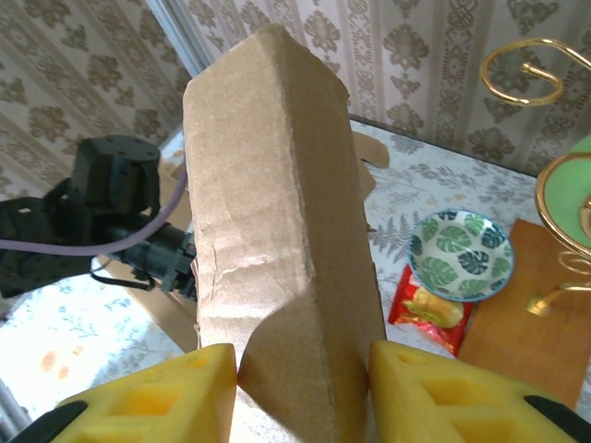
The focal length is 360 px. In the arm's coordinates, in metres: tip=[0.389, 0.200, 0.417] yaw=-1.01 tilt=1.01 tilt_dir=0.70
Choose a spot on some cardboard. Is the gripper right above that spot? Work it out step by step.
Cardboard: at (288, 288)
Going straight down, the gripper lands at: (302, 358)
Offset right in the image ≈ 0.002 m
Offset up in the image ≈ 0.012 m
Image right, in the arm's axes = (cos(yaw), sin(yaw)) = (cos(-1.01), sin(-1.01)) = (0.532, -0.847)
Image up, in the arm's axes = (-sin(yaw), cos(yaw)) = (0.847, 0.532)
Move = offset right × image right + offset up × image up = 0.002 × (0.532, -0.847) + 0.012 × (0.847, 0.532) = (0.011, 0.005) m
Target = tip + move = (0.389, 0.200) + (0.011, 0.005) = (0.400, 0.205) m
Length of the move = √(0.011² + 0.005²) = 0.012 m
Lined up (within 0.02 m)? 0.012 < 0.02, so yes
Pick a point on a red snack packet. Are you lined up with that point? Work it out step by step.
Red snack packet: at (441, 318)
Going straight down, the gripper lands at: (302, 358)
Offset right in the image ≈ 0.092 m
Offset up in the image ≈ 0.111 m
Image right, in the arm's axes = (cos(yaw), sin(yaw)) = (cos(-1.01), sin(-1.01)) = (0.532, -0.847)
Image up, in the arm's axes = (-sin(yaw), cos(yaw)) = (0.847, 0.532)
Move = offset right × image right + offset up × image up = 0.092 × (0.532, -0.847) + 0.111 × (0.847, 0.532) = (0.143, -0.019) m
Target = tip + move = (0.389, 0.200) + (0.143, -0.019) = (0.532, 0.181) m
Length of the move = √(0.143² + (-0.019)²) = 0.144 m
Lined up (within 0.02 m)? 0.144 ≥ 0.02, so no
